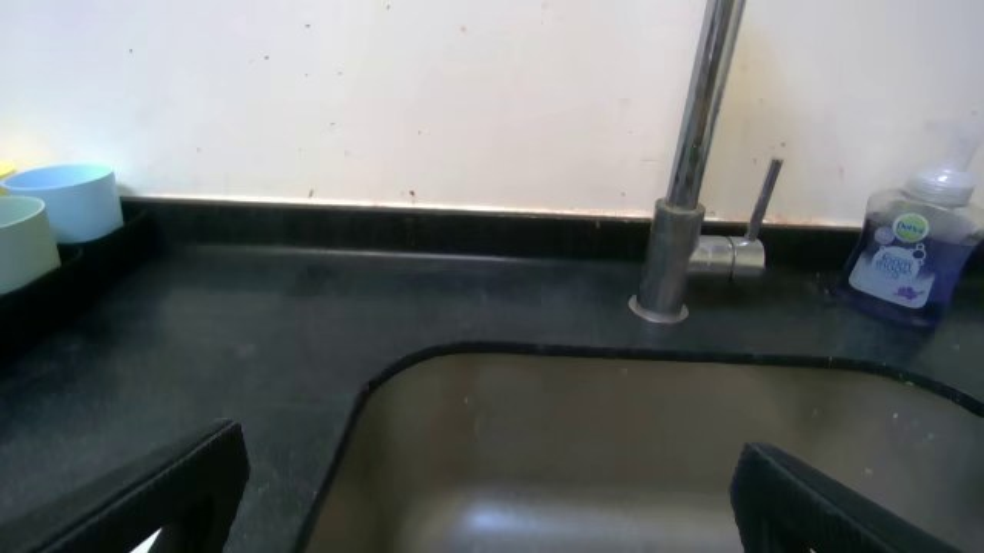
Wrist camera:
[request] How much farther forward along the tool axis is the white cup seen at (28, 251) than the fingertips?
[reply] 250 mm
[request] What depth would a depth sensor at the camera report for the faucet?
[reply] 378 mm
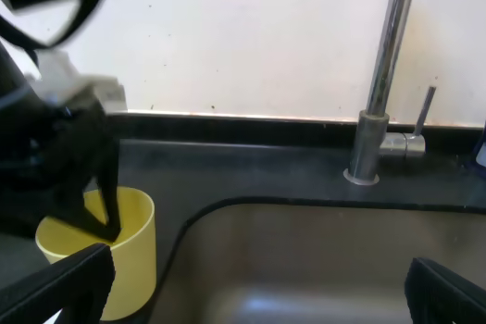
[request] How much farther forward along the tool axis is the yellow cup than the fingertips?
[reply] 93 mm
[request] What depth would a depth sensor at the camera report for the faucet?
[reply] 378 mm
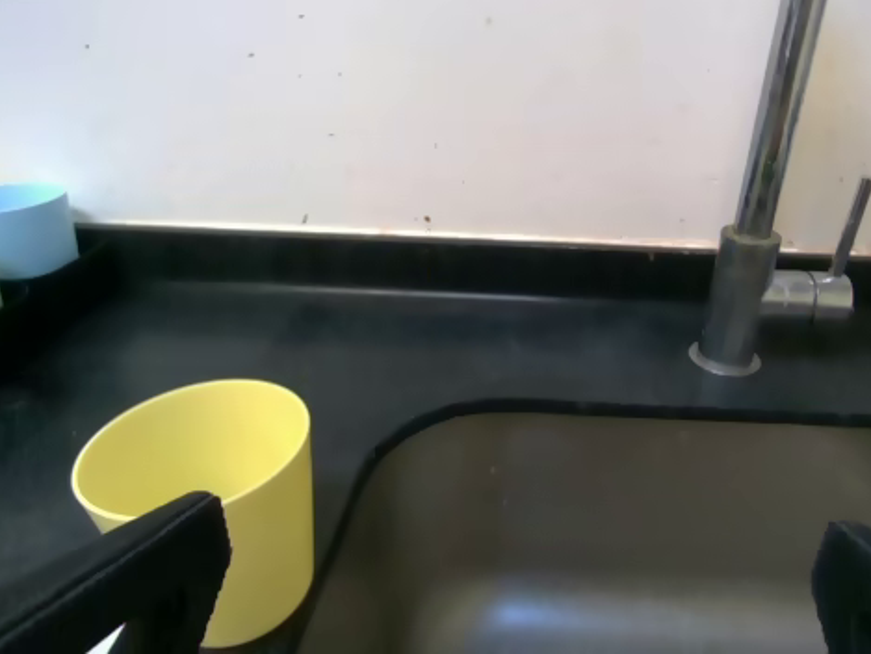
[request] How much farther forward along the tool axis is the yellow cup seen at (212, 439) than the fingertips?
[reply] 131 mm
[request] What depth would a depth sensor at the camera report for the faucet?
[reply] 378 mm
